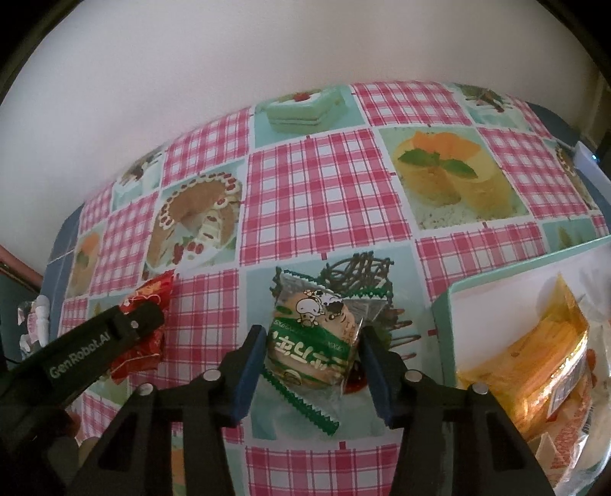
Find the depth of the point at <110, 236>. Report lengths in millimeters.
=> Depth: 235 mm.
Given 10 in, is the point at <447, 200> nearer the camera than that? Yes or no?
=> Yes
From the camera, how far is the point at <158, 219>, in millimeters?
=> 215 mm, roughly.
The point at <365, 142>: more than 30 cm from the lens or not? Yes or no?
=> No
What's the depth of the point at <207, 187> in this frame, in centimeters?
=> Its depth is about 21.0 cm.
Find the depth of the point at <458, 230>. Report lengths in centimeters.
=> It's 14.1 cm away.
